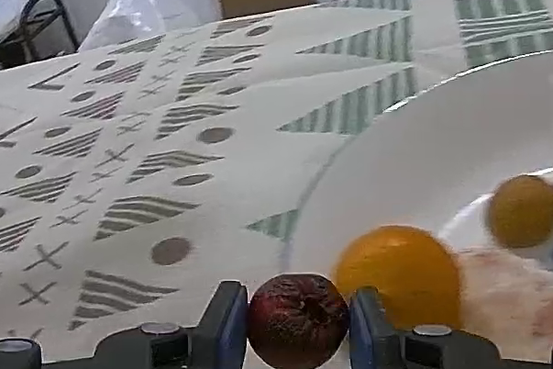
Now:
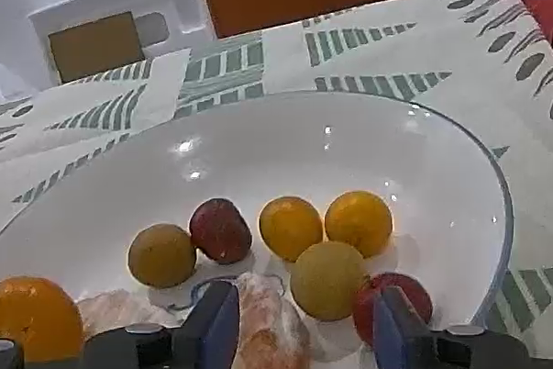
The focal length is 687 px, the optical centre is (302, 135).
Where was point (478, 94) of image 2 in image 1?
out of view
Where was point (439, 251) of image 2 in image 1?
out of view
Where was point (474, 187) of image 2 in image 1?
out of view
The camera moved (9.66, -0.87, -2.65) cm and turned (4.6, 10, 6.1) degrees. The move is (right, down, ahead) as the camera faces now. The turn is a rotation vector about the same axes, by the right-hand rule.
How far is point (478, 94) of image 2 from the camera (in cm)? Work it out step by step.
Same point in image 1: out of view, so can't triangulate
Depth by eye ~ 33.7 cm
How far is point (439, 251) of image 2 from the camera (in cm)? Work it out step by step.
Same point in image 1: out of view, so can't triangulate
Depth by eye ~ 22.4 cm
